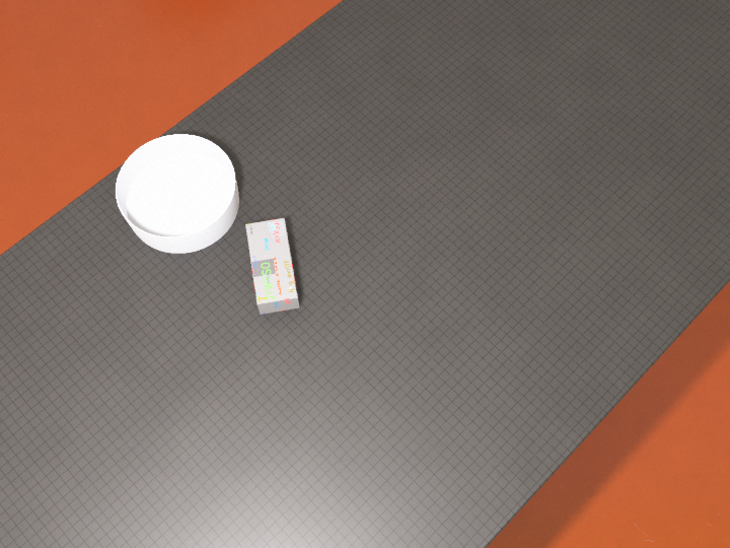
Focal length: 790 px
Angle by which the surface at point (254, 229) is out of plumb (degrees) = 90
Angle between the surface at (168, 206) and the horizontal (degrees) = 0
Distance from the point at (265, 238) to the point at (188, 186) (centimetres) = 13
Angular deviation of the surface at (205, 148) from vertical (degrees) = 2
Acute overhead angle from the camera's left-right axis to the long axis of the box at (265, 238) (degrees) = 79
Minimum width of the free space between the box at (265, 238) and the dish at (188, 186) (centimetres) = 2
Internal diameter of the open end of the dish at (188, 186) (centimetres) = 13
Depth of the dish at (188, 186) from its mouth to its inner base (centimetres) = 4
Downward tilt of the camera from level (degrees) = 66
